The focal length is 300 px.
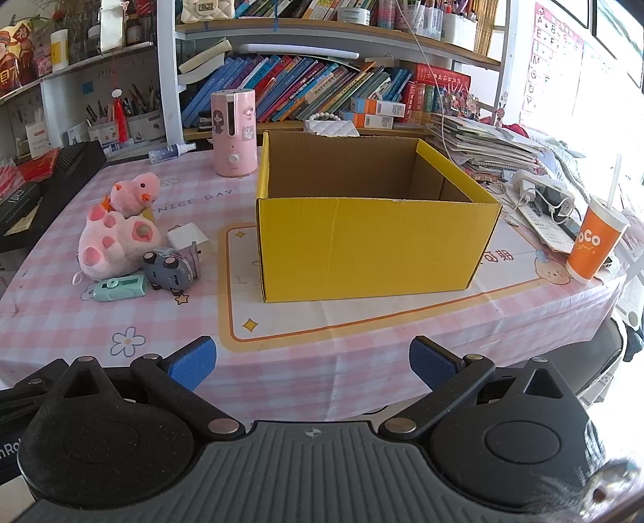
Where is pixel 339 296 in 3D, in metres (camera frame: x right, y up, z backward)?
(0.029, -0.030, -0.305)

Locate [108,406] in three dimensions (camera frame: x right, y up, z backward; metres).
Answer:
(-0.049, -0.033, -0.055)

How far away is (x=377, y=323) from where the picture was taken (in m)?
0.289

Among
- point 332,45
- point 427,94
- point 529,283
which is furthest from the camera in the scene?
point 427,94

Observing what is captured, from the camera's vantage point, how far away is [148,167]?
1.932 feet

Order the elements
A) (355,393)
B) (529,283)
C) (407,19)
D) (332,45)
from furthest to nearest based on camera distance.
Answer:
(332,45) > (407,19) > (529,283) > (355,393)

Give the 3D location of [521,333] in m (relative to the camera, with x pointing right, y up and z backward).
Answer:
(0.298, -0.093, -0.341)

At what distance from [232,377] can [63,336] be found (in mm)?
201

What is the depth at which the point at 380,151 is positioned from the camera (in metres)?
0.422

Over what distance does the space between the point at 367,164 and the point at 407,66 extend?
58.7 centimetres

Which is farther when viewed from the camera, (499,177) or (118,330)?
(499,177)

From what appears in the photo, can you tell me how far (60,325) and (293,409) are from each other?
0.288 m

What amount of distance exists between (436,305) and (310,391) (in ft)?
0.537

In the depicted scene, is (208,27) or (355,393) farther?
(208,27)

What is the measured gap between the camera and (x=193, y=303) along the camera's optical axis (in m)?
0.295

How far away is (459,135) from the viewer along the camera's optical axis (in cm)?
58.3

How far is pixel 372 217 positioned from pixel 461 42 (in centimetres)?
74.2

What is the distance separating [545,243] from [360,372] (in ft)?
1.395

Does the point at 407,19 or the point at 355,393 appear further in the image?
the point at 407,19

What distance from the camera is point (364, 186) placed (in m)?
0.461

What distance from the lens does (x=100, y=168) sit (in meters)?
0.609

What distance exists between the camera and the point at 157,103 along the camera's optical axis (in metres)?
0.715

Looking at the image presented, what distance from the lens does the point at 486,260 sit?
376 millimetres
